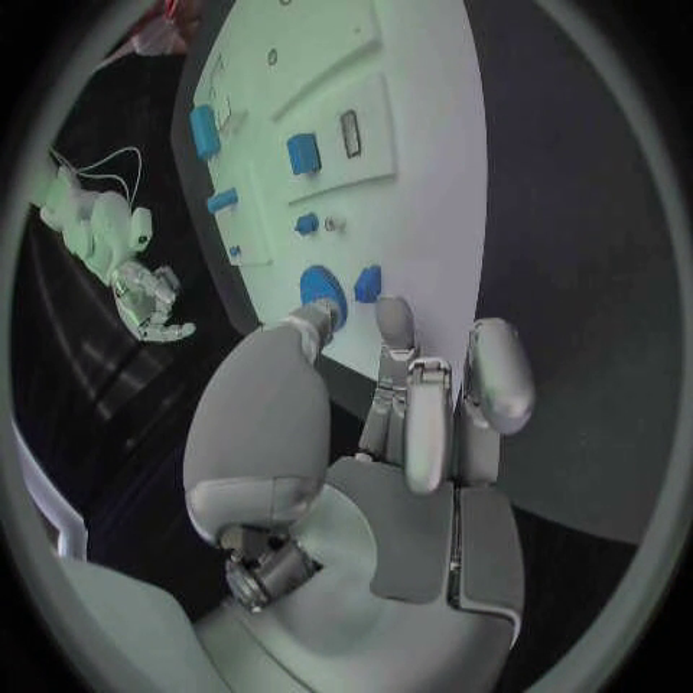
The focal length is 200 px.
Find the distance between the spot at pixel 264,163 and the camera. Measure in metres. Just the number.
=> 0.157
Find the distance between the spot at pixel 202,257 and the camera. Measure in metres. Just the number.
=> 0.525
Find the distance between the spot at pixel 451,309 and the camera. Measure in metres. Just the number.
=> 0.131
Find the distance between the spot at pixel 234,201 and the camera. Measure in metres. Just the number.
=> 0.201
Find the distance between the spot at pixel 364,169 and the camera. Measure in metres. Just the number.
=> 0.108
Find the distance between the spot at pixel 365,237 and the camera. Measure in metres. Just the number.
=> 0.144
Estimate depth: the spot at pixel 285,250. Measure in metres. Just the number.
=> 0.218
